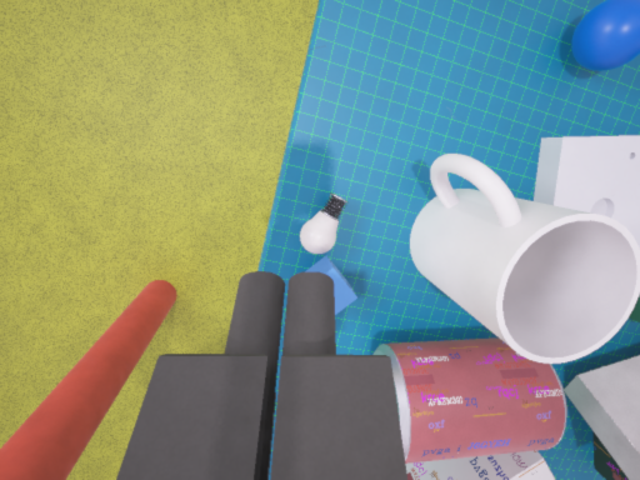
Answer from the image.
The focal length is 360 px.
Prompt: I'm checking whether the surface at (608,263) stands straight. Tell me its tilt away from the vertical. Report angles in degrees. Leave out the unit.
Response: 0

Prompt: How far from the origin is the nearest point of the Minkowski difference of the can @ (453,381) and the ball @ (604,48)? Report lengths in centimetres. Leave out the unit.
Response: 18.3

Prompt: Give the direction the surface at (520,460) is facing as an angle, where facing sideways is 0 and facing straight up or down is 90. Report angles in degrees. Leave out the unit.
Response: 0

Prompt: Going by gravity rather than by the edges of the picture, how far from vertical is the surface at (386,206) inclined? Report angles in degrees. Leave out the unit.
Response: 90

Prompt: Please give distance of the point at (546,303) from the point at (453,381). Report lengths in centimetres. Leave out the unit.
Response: 7.2

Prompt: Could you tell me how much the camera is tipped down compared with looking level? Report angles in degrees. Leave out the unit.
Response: 74

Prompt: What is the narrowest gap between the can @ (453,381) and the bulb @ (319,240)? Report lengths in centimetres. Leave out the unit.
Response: 7.8

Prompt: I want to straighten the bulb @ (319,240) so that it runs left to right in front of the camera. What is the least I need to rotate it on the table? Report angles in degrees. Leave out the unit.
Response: 61

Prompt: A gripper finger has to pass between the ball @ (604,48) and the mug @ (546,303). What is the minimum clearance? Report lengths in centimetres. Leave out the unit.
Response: 9.6

